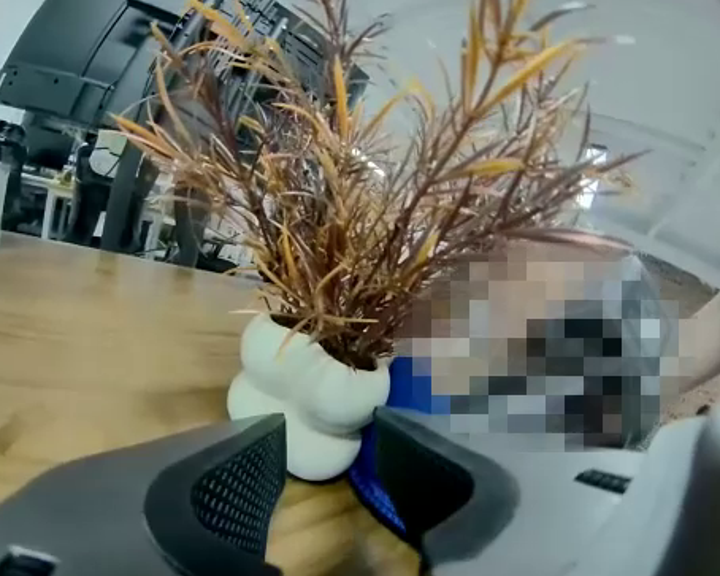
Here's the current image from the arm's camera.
Q: Please give distance of the spot at pixel (157,480) from the white flower pot near (306,395). Use millimetres.
A: ~73 millimeters
Q: How far from the camera would you say the spot at pixel (184,392) is, in millimetres?
A: ~134 millimeters
Q: Need depth of the white flower pot near (306,395) from the camera. Use millimetres.
A: ~103 millimeters
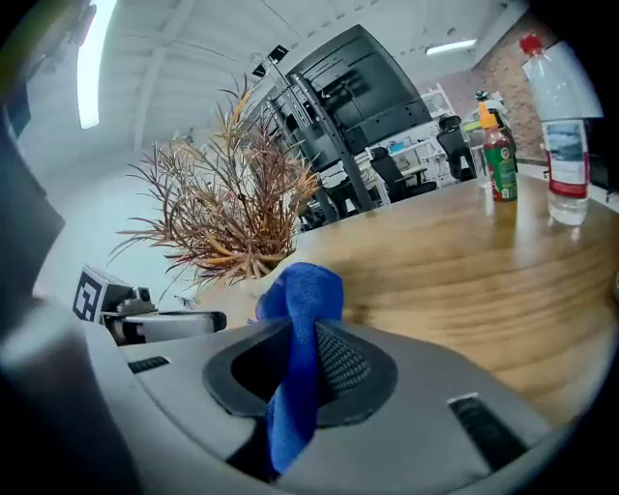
Q: Please give distance of the spot at pixel (388,337) from the spot at pixel (309,357). Use millimetres.
A: ~59 millimeters
Q: How far from the camera would you say the blue cloth near (301,309) is, in millimetres?
A: ~102 millimeters
Q: Need depth of the spot at pixel (301,332) from the camera. Use millimetres.
A: ~96 millimeters
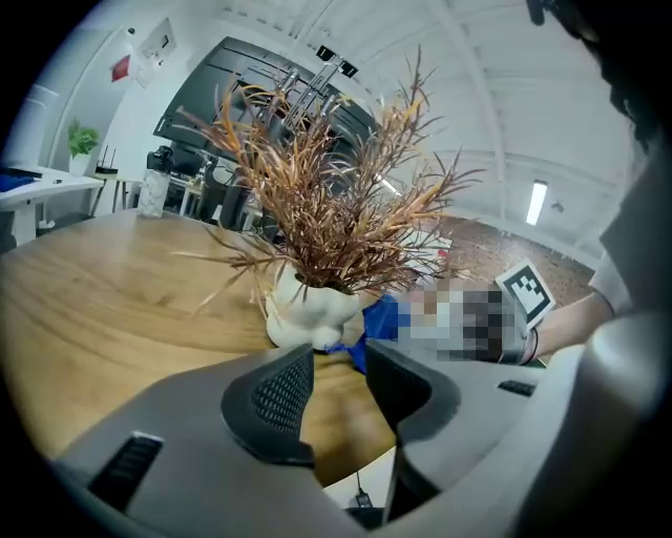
Q: Please give distance of the spot at pixel (228,315) from the white flower pot near (311,312). Use millimetres.
A: ~105 millimeters
Q: How far from the camera would you say the spot at pixel (334,311) is, in millimetres?
A: ~153 millimeters
Q: Need depth of the white flower pot near (311,312) from the camera. Use millimetres.
A: ~146 millimeters
